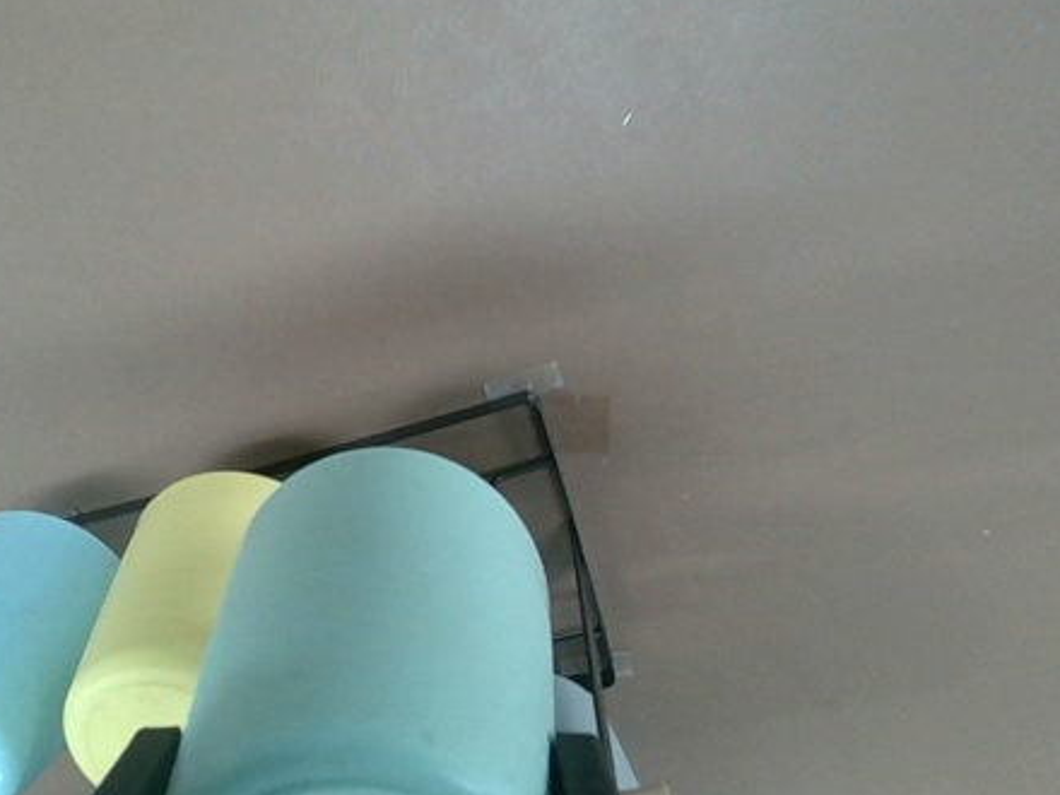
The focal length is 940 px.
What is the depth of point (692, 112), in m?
0.332
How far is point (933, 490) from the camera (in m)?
0.369
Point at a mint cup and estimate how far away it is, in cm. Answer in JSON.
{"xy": [362, 728], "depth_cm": 12.4}
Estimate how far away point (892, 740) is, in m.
0.404
